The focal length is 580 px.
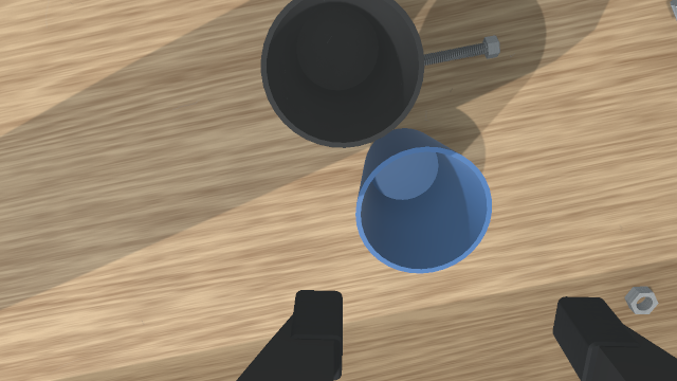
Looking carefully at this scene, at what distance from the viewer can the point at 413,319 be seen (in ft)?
1.52

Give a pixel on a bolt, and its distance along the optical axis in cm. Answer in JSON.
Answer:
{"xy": [479, 49], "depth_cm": 38.4}

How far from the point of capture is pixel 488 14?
384 mm

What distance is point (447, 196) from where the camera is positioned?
1.291ft

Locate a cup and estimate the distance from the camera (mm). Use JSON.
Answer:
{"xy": [342, 69], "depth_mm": 390}

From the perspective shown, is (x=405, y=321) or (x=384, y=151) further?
(x=405, y=321)

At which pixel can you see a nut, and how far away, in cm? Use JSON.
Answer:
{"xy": [645, 304], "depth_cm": 46.2}

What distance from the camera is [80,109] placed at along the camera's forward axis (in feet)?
1.30

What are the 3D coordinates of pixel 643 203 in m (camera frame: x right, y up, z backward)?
(0.229, -0.010, -0.437)

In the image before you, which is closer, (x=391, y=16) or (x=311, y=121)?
(x=391, y=16)

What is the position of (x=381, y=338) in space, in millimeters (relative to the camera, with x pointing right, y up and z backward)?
(35, -119, -470)

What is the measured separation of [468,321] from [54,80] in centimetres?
35.3

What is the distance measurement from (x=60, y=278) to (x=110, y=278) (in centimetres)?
3.7

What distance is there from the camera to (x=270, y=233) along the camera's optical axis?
434 mm

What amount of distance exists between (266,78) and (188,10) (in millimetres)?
109

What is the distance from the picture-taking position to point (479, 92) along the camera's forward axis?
1.321 feet

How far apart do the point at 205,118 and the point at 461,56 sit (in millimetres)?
178

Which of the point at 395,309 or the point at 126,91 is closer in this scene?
the point at 126,91

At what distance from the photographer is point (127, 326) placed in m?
0.46

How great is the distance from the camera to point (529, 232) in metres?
0.44
